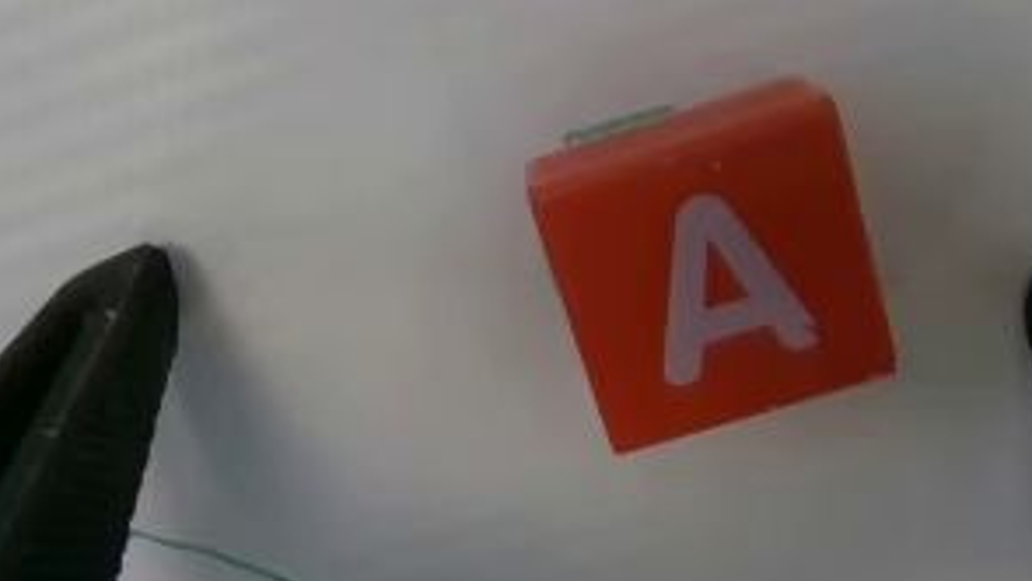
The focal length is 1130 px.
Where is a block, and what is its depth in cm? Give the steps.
Location: (701, 218)
Endpoints: (564, 305), (863, 216)
Size in the image = sqrt((863 - 564)^2 + (305 - 216)^2) = 312 px
Real size ≈ 2.9 cm
Distance from the camera = focal length * real size / size in the image = 1130 * 2.9 / 312 = 10.5 cm
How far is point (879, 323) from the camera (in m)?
0.107
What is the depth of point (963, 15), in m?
0.112
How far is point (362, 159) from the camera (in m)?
0.118
